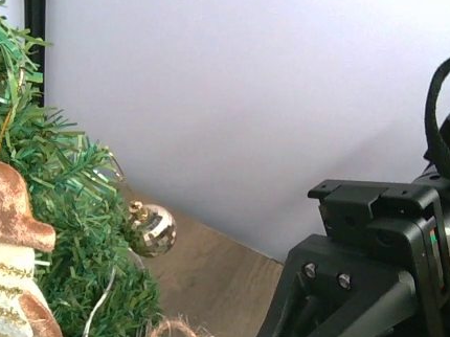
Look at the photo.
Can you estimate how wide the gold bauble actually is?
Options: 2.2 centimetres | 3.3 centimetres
3.3 centimetres
